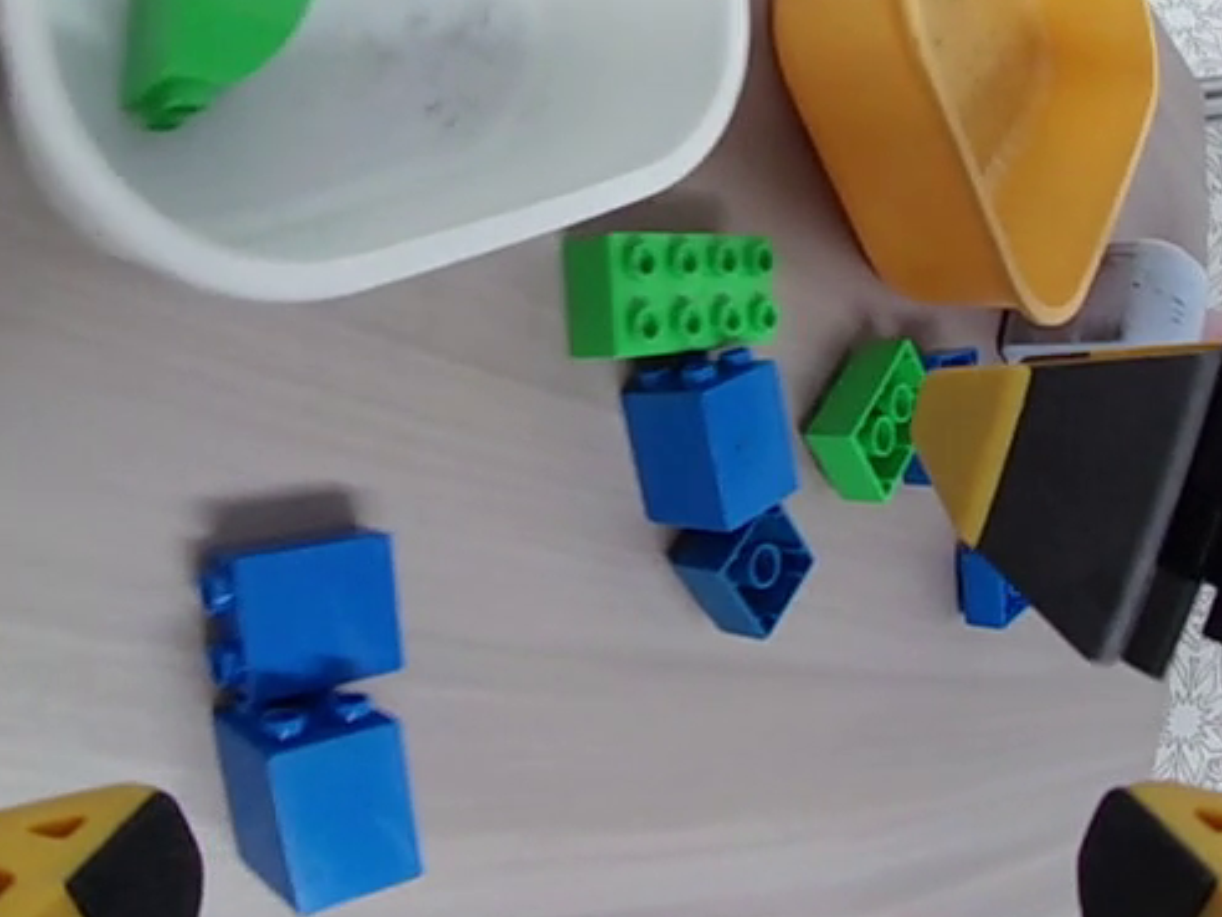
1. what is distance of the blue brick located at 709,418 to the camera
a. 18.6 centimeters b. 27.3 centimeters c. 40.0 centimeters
b
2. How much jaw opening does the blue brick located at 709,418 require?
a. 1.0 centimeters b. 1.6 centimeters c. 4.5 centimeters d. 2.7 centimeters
c
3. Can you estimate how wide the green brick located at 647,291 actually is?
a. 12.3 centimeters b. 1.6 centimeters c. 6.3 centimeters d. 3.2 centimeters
d
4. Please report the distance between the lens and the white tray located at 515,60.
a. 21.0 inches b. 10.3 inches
b
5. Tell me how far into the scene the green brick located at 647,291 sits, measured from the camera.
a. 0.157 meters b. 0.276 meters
b
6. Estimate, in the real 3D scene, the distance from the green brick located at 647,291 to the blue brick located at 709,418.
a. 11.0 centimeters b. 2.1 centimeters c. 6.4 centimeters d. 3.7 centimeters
d
